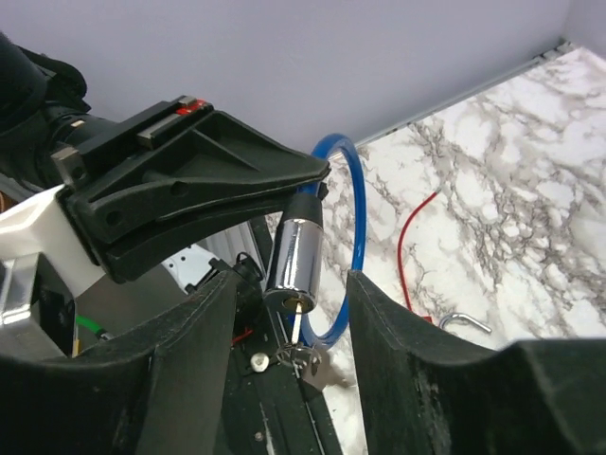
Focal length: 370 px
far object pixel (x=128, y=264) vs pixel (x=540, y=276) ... Pixel (x=540, y=276)
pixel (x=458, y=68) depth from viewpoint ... 74.8 centimetres
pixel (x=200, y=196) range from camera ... 19.1 centimetres
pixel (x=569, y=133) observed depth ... 62.9 centimetres
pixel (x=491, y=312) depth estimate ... 51.6 centimetres
